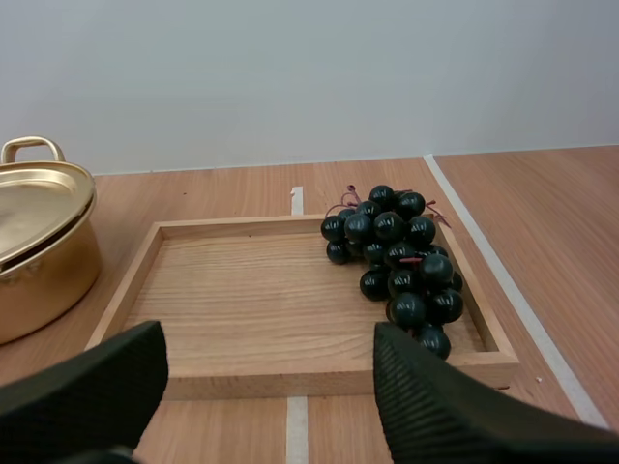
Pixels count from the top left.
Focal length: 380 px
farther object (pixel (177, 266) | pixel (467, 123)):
pixel (467, 123)
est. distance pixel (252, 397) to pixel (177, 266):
5.4in
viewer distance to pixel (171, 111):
16.9in
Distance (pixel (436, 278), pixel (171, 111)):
14.0in
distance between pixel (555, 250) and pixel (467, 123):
7.8in
